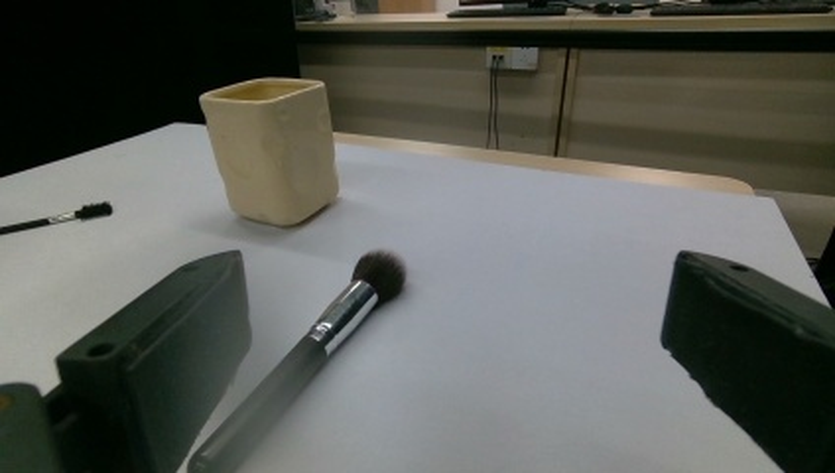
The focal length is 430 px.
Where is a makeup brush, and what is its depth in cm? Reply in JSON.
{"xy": [379, 278], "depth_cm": 26.9}
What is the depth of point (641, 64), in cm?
131.8
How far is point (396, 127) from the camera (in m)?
1.733
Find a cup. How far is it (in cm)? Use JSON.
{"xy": [268, 113], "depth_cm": 31.3}
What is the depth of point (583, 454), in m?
0.182
